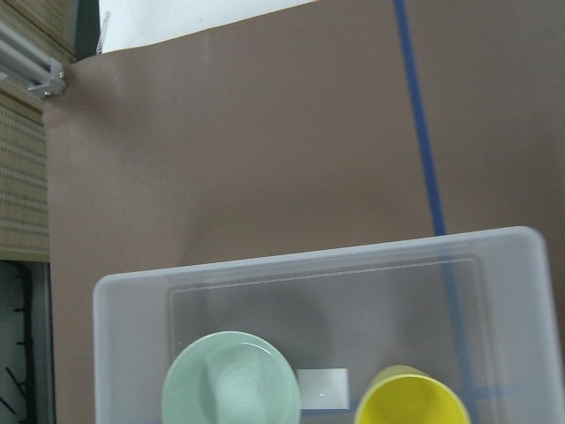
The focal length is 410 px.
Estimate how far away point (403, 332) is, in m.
0.370
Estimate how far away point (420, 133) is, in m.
0.395
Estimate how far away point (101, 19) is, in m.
0.487
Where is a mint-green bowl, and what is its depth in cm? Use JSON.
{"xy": [230, 377], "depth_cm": 38.8}
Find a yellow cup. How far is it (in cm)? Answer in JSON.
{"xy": [403, 395], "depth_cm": 36.0}
